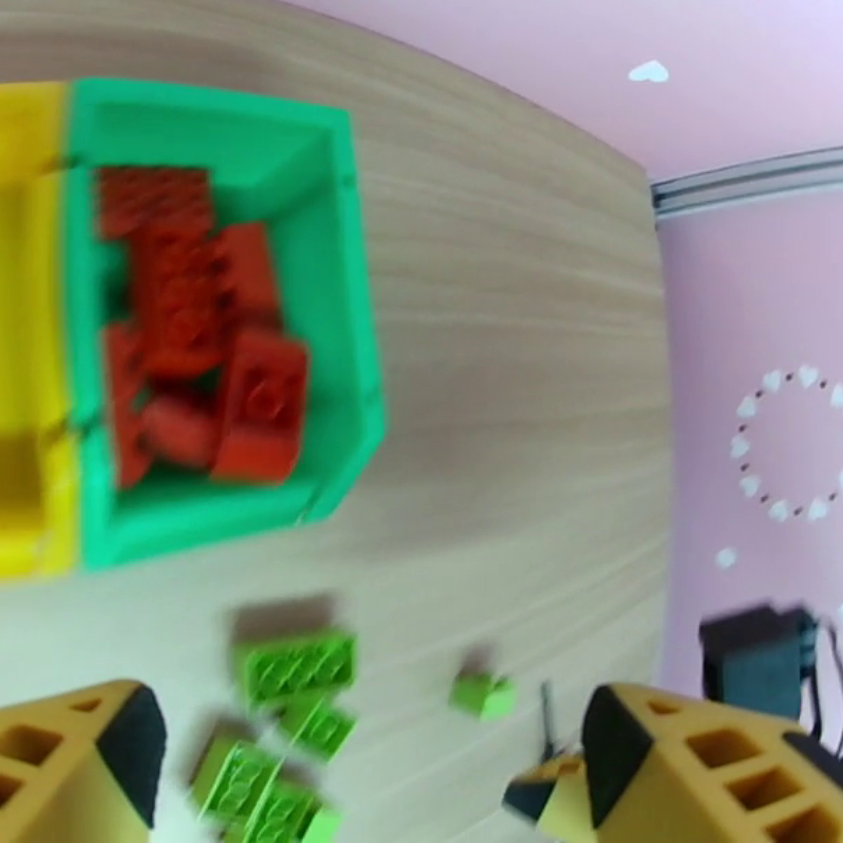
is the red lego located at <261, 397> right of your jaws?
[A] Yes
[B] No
B
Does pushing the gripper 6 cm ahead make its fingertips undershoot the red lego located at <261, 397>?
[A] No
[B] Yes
B
